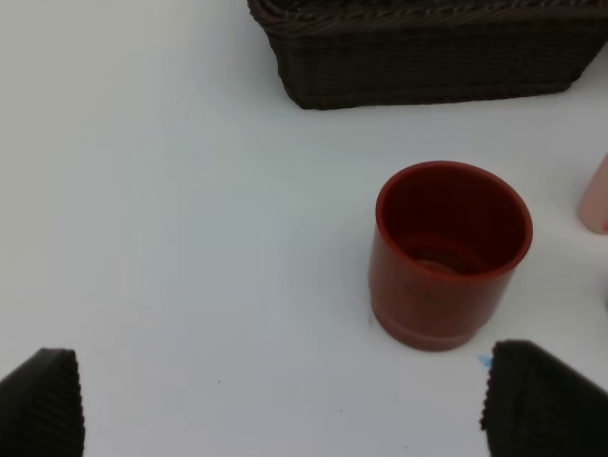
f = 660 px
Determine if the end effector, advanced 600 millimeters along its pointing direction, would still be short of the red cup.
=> no
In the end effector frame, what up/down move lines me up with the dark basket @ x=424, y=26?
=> up by 6 millimeters
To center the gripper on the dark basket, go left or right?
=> right
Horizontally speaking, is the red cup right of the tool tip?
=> yes
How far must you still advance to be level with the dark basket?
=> about 388 millimeters
